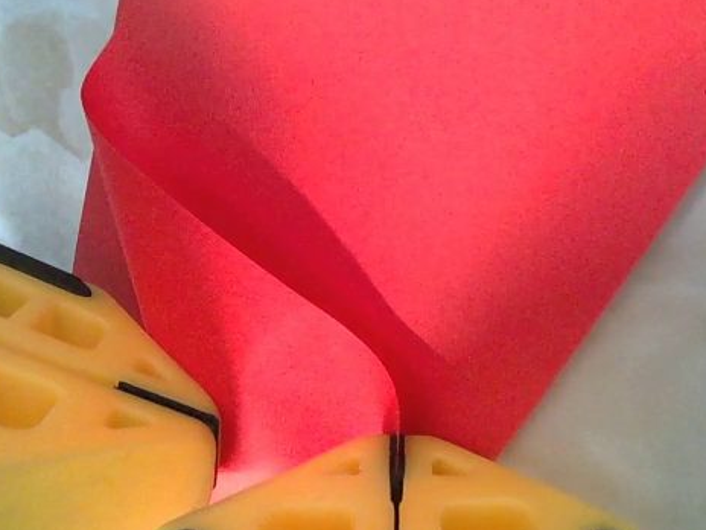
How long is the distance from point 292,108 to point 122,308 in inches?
2.01

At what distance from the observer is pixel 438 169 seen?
0.265 ft

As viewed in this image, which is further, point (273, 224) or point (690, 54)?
point (273, 224)

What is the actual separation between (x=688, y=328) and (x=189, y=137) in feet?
0.270

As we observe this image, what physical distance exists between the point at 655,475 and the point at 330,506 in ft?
0.141

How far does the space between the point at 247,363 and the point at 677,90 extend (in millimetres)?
76

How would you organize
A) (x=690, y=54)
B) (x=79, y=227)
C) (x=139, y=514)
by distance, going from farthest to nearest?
1. (x=79, y=227)
2. (x=139, y=514)
3. (x=690, y=54)

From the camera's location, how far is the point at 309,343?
0.321 ft

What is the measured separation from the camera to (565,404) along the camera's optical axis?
8.2 cm

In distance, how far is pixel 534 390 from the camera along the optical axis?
8.2 cm

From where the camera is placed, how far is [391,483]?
0.248ft

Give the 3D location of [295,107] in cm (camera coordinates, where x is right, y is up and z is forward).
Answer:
(-0.9, 2.4, 9.1)

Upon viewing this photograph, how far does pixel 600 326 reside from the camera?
0.076m

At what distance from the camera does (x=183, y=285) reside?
0.108 m

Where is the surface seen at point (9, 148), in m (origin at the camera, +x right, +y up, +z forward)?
(-0.080, 0.027, 0.144)

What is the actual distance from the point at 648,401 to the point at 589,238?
0.90 inches

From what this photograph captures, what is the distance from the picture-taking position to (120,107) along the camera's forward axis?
4.42 inches

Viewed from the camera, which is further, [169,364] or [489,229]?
[169,364]

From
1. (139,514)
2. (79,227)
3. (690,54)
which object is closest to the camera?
(690,54)

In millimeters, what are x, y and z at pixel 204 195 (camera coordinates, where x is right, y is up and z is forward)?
(-25, 12, 104)

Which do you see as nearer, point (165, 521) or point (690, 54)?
point (690, 54)

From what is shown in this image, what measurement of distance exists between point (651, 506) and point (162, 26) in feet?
0.348

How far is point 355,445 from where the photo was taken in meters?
0.087
